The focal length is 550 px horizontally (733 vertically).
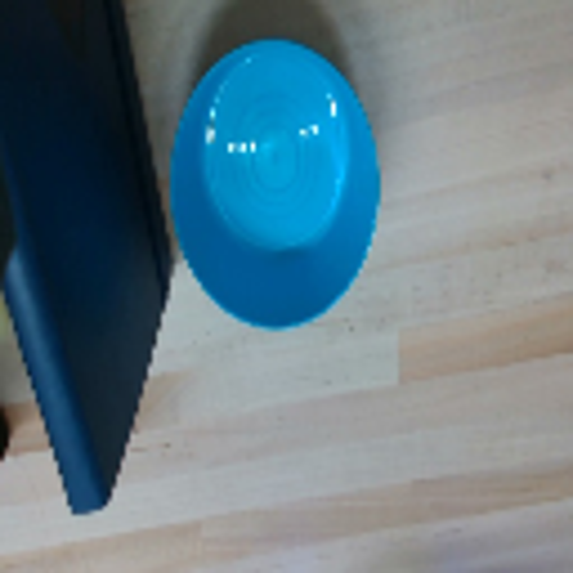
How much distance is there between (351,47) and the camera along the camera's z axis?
30.8 cm

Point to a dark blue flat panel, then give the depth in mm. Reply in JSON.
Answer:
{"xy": [78, 248], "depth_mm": 225}

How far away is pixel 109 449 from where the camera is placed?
0.24 meters

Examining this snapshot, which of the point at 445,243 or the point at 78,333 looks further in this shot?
the point at 445,243

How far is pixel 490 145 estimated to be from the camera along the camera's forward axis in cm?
33.0

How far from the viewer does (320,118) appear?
321 millimetres

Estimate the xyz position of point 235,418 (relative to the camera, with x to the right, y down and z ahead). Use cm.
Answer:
(-3.7, 7.1, 39.2)

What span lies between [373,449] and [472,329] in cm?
9.7

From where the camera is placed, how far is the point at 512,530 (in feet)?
1.42

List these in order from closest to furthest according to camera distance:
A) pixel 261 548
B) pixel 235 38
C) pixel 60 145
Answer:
1. pixel 60 145
2. pixel 235 38
3. pixel 261 548

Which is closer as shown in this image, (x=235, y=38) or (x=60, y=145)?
(x=60, y=145)

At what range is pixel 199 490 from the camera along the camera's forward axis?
1.361ft

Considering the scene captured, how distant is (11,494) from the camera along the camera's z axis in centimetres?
41.5

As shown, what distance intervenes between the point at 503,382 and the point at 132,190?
10.48 inches

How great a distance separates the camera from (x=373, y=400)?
0.39 meters

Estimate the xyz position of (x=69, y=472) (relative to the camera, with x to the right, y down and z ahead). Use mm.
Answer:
(-87, 56, 222)

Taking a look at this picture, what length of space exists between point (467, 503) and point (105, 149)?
32.5cm

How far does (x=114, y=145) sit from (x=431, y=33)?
6.94 inches
